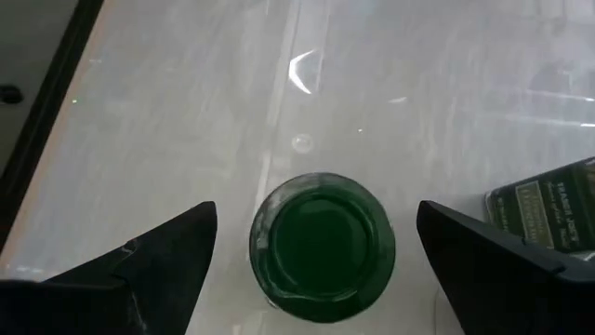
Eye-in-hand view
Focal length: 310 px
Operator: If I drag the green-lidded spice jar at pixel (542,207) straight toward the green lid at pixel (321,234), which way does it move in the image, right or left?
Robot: Left
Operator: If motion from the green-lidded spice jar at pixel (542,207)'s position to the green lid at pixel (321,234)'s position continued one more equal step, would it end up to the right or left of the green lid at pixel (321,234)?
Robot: Left
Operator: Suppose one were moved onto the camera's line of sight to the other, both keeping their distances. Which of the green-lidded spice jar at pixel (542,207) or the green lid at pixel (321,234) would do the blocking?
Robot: The green lid
